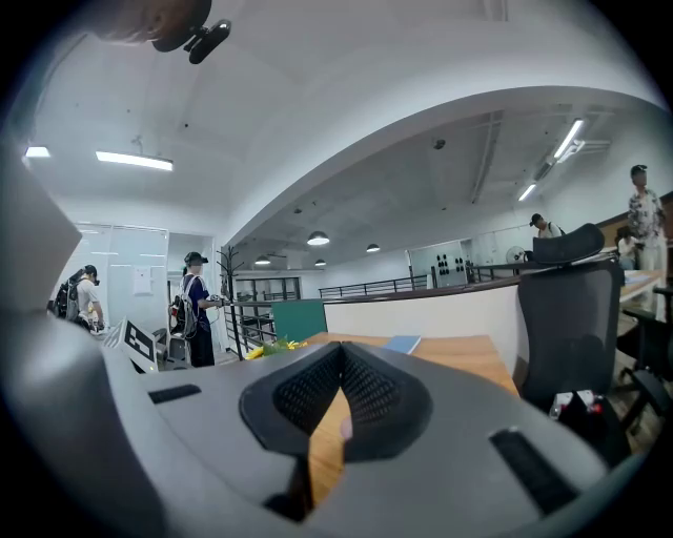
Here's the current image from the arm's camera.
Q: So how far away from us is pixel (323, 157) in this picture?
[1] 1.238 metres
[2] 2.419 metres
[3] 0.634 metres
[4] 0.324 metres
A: [1]
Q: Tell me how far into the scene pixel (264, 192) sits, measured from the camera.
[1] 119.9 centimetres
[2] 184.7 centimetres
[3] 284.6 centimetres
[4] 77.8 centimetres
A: [2]
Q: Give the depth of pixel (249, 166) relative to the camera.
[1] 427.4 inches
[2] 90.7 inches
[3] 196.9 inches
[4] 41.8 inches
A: [2]
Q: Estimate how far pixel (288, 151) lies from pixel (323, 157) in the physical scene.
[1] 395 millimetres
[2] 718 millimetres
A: [2]
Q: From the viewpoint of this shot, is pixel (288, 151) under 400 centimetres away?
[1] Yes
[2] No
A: [1]
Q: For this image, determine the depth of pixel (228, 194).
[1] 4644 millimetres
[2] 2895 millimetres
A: [2]
